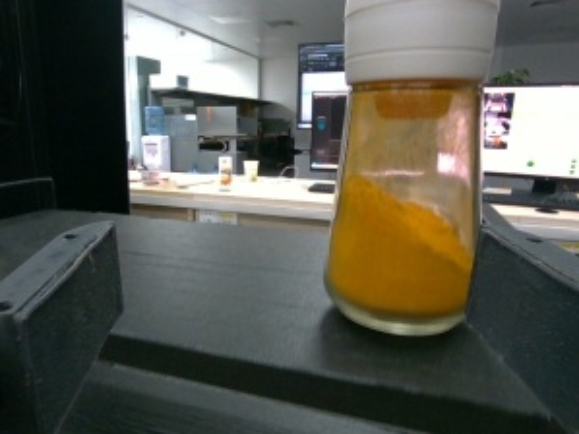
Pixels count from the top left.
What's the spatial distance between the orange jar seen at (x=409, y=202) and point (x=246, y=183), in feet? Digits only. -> 5.8
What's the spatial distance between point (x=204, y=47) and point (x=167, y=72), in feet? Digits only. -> 2.5
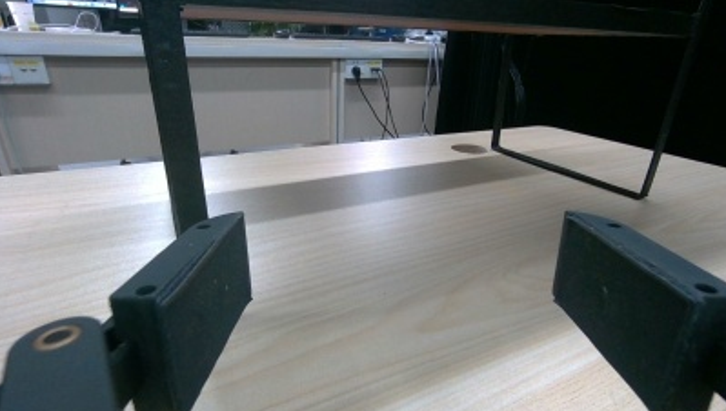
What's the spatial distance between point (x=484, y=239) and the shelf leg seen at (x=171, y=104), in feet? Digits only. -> 0.7
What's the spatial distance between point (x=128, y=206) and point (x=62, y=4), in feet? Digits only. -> 13.2
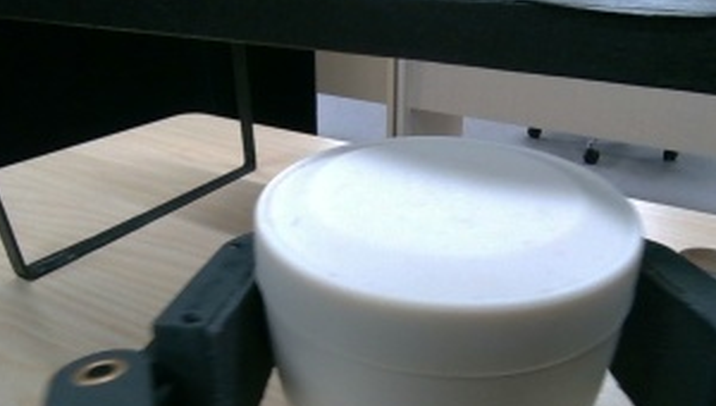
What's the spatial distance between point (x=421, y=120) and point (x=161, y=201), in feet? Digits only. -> 4.8
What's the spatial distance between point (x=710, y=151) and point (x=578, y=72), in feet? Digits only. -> 4.5
